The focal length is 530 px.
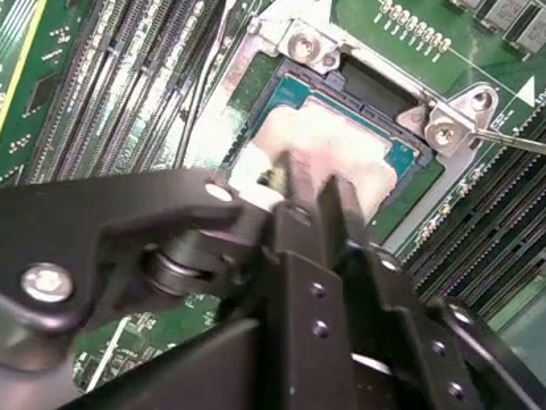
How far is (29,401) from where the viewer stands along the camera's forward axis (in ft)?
0.202

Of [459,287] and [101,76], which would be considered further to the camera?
[459,287]

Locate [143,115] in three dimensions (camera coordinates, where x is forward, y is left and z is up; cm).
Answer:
(15.3, 3.8, 2.6)

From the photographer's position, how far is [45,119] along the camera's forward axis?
5.95 inches

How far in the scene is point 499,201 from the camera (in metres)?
0.162

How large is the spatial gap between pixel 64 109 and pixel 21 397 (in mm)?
107

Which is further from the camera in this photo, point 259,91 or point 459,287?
point 459,287

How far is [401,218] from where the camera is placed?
16.7 cm

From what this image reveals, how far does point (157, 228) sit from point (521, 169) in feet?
0.367

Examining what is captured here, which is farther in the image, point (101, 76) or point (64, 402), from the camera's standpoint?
point (101, 76)

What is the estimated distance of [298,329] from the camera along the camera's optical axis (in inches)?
3.08

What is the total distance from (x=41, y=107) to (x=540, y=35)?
0.433 ft

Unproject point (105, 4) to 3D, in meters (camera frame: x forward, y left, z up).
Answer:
(0.139, 0.044, 0.052)

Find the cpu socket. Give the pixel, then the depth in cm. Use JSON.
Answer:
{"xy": [302, 41], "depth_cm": 13.9}

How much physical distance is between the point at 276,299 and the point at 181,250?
0.027m

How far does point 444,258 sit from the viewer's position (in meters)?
0.172

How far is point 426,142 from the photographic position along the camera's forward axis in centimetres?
15.3

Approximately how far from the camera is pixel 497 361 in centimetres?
10.6
